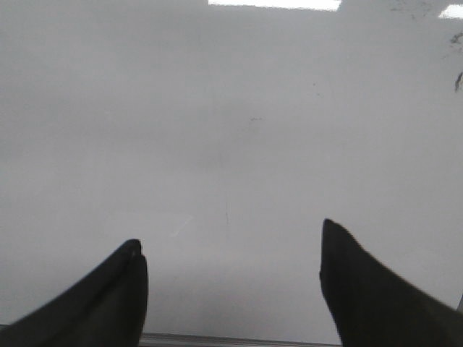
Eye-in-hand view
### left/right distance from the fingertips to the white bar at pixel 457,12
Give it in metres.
right by 0.161

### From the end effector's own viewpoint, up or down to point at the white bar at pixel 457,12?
up

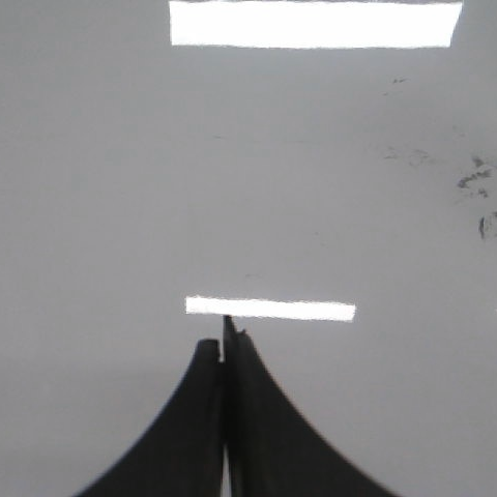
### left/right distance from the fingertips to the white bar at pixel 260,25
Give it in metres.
right by 0.026

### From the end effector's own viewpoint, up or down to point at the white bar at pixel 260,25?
up

